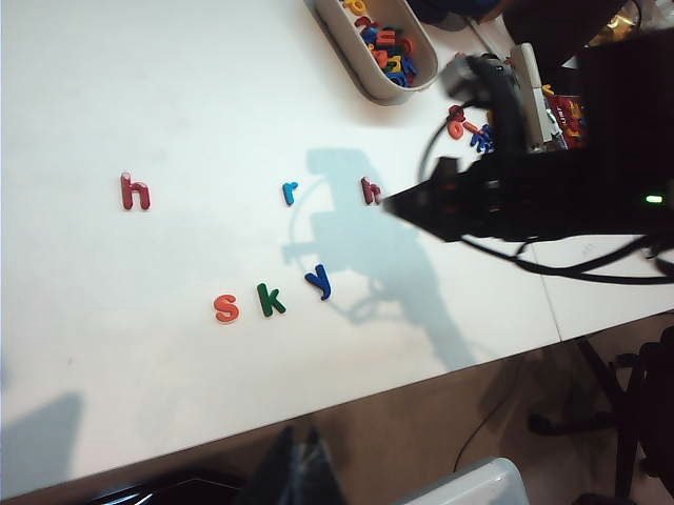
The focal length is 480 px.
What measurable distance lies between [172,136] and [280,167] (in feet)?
0.357

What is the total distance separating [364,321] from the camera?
497 millimetres

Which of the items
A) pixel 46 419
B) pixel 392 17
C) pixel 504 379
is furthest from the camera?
pixel 504 379

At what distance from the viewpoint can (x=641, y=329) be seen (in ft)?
7.153

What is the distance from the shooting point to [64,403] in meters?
0.349

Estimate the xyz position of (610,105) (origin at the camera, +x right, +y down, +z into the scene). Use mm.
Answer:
(139, -78, 253)

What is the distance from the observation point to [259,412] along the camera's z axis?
0.416 m

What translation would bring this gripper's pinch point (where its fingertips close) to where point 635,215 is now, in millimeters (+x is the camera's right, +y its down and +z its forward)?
(171, -60, 174)

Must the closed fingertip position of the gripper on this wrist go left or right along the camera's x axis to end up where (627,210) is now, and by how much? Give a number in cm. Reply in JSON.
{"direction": "right", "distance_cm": 16.7}

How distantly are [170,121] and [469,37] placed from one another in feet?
1.654

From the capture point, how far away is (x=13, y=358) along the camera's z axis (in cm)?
34.1

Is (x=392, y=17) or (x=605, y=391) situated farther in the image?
(x=605, y=391)

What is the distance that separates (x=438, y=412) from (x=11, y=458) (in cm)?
134.4

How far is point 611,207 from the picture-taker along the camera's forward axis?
0.275 meters

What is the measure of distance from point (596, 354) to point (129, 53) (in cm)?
186.2

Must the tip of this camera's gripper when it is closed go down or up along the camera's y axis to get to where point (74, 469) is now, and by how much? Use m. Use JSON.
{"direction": "down", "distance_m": 0.116}

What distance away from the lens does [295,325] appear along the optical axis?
0.456 metres

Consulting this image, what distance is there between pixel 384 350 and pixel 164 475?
78.7 centimetres

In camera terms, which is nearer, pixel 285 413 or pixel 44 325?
pixel 44 325

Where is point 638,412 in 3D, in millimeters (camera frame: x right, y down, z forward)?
(955, 520, 1566)

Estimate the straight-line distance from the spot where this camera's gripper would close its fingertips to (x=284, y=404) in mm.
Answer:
352

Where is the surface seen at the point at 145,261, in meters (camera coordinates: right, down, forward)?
(-0.169, 0.006, 0.405)

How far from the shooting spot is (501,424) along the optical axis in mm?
1625

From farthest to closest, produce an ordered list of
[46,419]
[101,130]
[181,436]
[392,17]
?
[392,17] > [101,130] > [181,436] > [46,419]

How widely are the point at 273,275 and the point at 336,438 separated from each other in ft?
3.231

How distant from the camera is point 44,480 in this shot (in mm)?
331

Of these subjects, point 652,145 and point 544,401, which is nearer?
point 652,145
